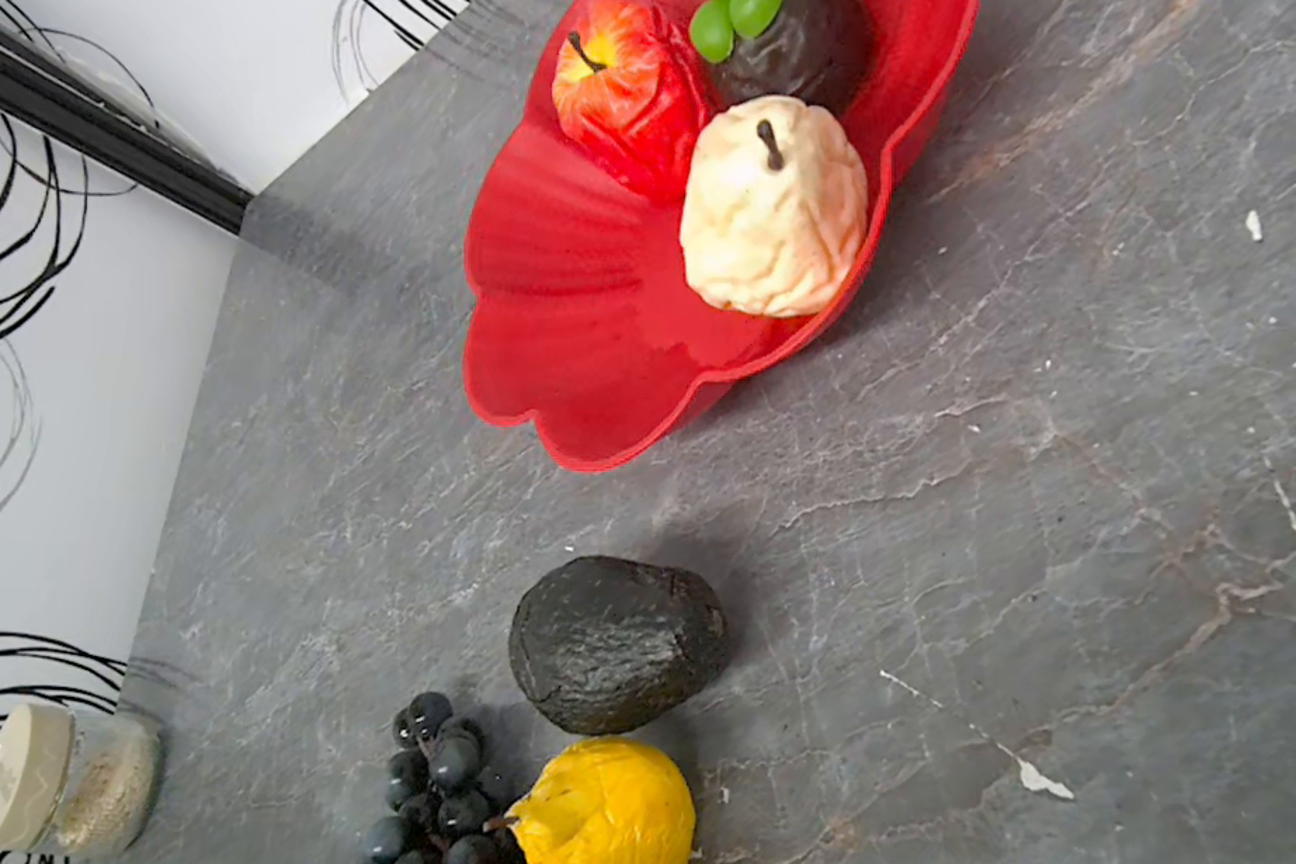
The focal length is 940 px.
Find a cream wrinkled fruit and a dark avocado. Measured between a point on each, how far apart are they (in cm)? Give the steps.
Cream wrinkled fruit: pixel (775, 176), depth ≈ 26.8 cm
Dark avocado: pixel (617, 632), depth ≈ 29.4 cm
Gap across the image ≈ 13.4 cm
Depth gap = 29.4 − 26.8 = 2.6 cm
Straight-line distance = √(gap across the image² + depth gap²) = √(13.4² + 2.6²) = 13.6 cm
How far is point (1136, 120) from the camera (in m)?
0.287
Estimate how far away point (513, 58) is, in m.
0.580
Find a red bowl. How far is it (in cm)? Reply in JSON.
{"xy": [597, 351], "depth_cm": 40.8}
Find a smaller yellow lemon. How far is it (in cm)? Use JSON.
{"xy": [607, 815], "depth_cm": 28.6}
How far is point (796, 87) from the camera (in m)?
0.341
